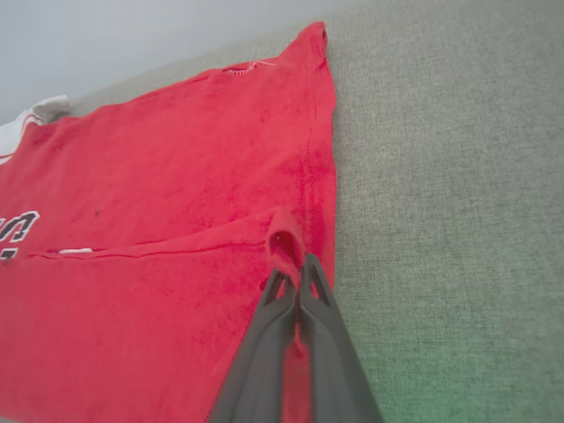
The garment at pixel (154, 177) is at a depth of 18.9cm.
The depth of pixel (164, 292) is 14.7cm.
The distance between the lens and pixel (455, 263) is 12.1cm.
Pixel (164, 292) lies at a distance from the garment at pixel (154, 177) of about 7.9cm.
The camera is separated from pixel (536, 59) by 15.1cm.
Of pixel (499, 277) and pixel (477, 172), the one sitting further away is pixel (477, 172).
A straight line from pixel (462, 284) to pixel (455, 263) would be 0.9cm long.
